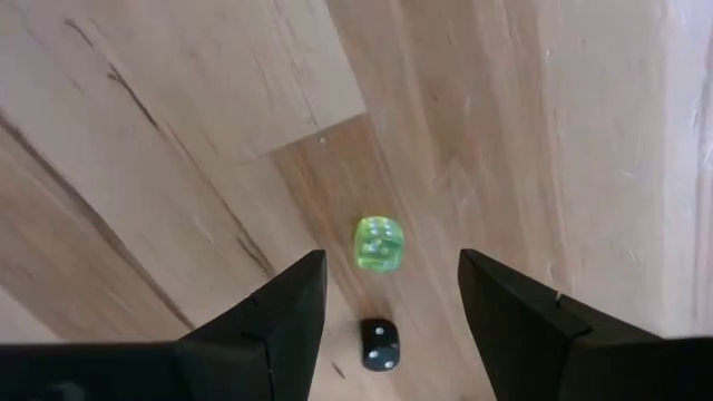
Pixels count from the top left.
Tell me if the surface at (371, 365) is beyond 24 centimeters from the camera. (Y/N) N
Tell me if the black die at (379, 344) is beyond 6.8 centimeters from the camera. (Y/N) Y
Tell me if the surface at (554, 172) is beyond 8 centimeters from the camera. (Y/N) Y
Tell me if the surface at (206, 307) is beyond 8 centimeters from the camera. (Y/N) Y
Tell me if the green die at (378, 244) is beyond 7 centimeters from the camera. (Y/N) Y
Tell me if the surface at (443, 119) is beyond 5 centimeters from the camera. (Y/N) Y
